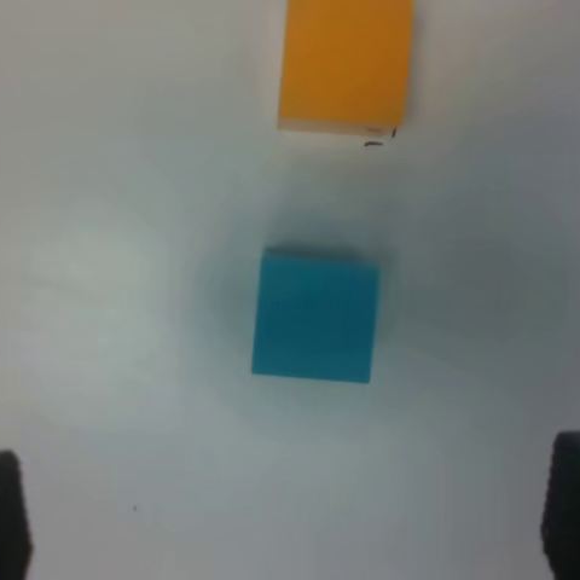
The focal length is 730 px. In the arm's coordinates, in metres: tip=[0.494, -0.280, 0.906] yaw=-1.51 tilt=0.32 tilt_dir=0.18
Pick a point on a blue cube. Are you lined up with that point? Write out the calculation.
Blue cube: at (315, 314)
Spot straight below the gripper: (277, 360)
Error right in the picture: about 0.012 m
Error up in the picture: about 0.015 m
Picture right, in the arm's axes = (cos(yaw), sin(yaw)) = (cos(-1.51), sin(-1.51)) = (0.061, -0.998)
Picture up, in the arm's axes = (-sin(yaw), cos(yaw)) = (0.998, 0.061)
Move = error right * picture right + error up * picture up = 0.012 * (0.061, -0.998) + 0.015 * (0.998, 0.061) = (0.016, -0.011) m
Goal = tip + move = (0.494, -0.280) + (0.016, -0.011) = (0.510, -0.291) m
Length of the move = sqrt(0.016^2 + (-0.011)^2) = 0.019 m
Lined up (within 0.02 m)? 0.019 < 0.02, so yes
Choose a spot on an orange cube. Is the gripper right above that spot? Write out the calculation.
Orange cube: at (346, 62)
Spot straight below the gripper: (277, 360)
Error right in the picture: about 0.021 m
Error up in the picture: about 0.095 m
Picture right, in the arm's axes = (cos(yaw), sin(yaw)) = (cos(-1.51), sin(-1.51)) = (0.061, -0.998)
Picture up, in the arm's axes = (-sin(yaw), cos(yaw)) = (0.998, 0.061)
Move = error right * picture right + error up * picture up = 0.021 * (0.061, -0.998) + 0.095 * (0.998, 0.061) = (0.096, -0.015) m
Goal = tip + move = (0.494, -0.280) + (0.096, -0.015) = (0.590, -0.295) m
Length of the move = sqrt(0.096^2 + (-0.015)^2) = 0.097 m
Lined up (within 0.02 m)? 0.097 >= 0.02, so no
